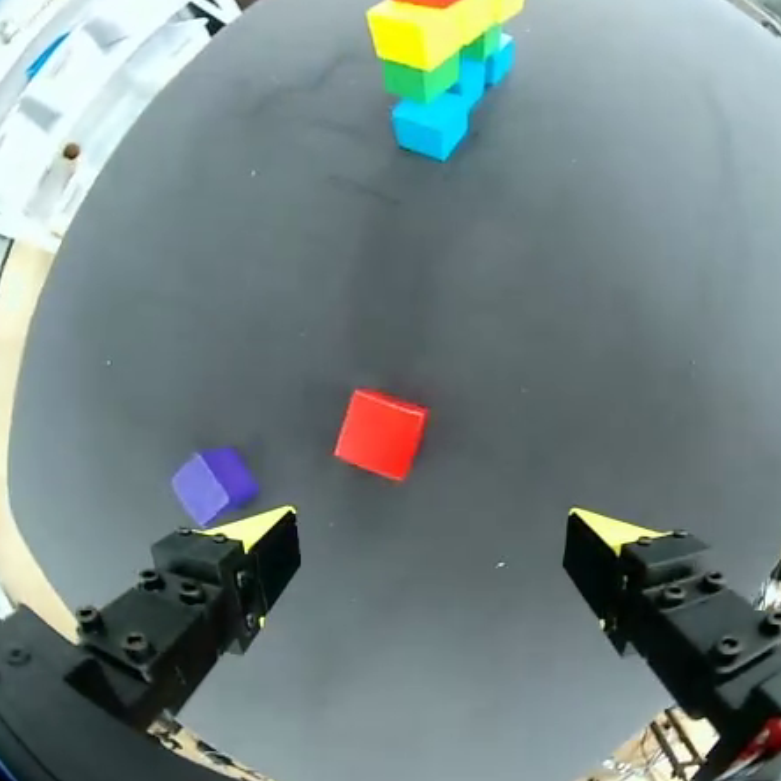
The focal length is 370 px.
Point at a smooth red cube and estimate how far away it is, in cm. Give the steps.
Pixel: (380, 437)
Edge pixels: (343, 422), (417, 446)
Apparent size = √((417 − 343)² + (446 − 422)²) = 78 px
True size ≈ 3.2 cm
Distance = focal length × true size / apparent size = 370 × 3.2 / 78 = 15.2 cm
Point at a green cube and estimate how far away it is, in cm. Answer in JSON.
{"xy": [419, 85], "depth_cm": 13.9}
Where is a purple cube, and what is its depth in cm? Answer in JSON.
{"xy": [215, 484], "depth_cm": 15.1}
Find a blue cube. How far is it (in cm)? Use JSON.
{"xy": [431, 129], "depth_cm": 15.8}
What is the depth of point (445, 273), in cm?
17.8
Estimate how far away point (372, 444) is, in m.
0.147
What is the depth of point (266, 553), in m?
0.082
